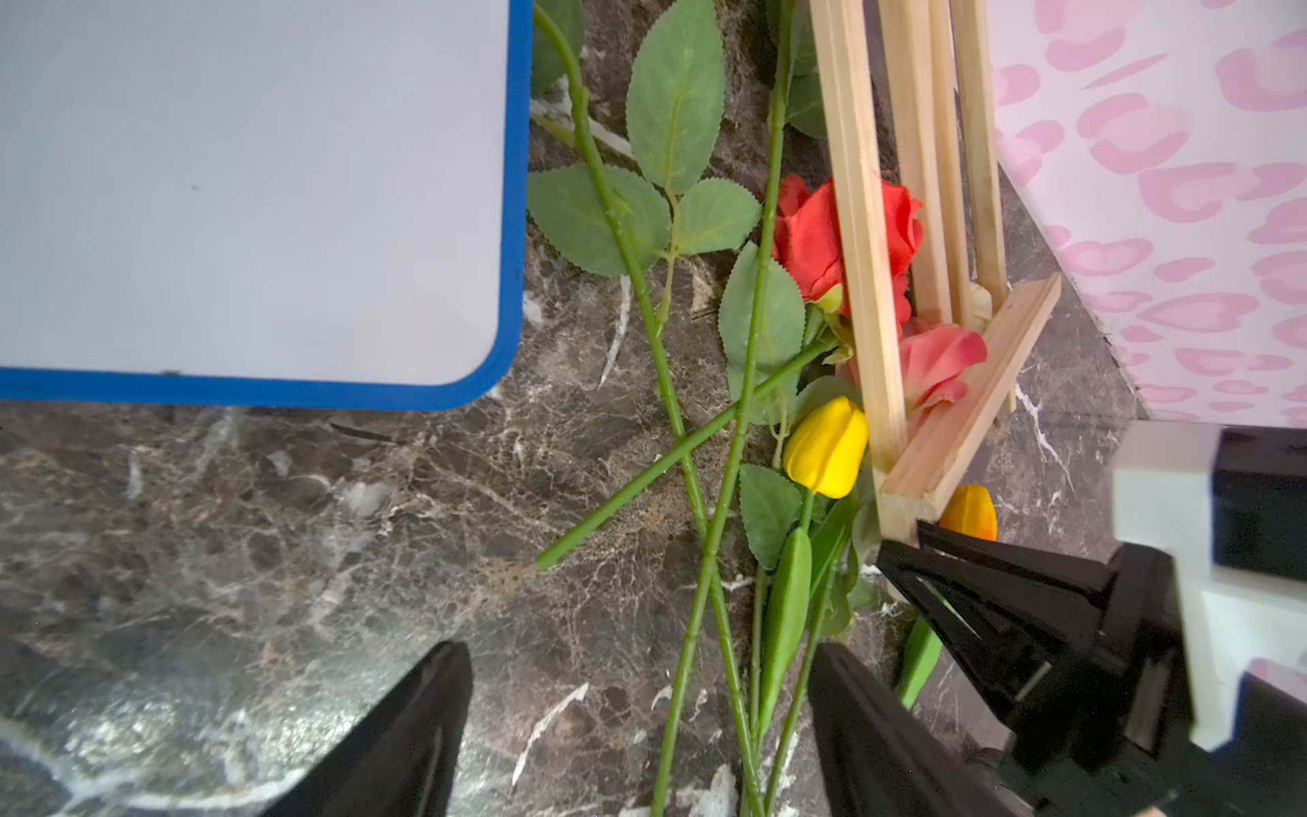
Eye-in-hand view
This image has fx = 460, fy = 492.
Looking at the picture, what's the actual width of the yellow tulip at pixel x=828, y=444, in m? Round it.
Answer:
0.03 m
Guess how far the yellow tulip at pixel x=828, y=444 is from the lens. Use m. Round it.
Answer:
0.22 m
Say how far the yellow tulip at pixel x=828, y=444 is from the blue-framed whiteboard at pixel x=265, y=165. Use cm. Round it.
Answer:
22 cm
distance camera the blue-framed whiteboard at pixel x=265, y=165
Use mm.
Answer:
96 mm
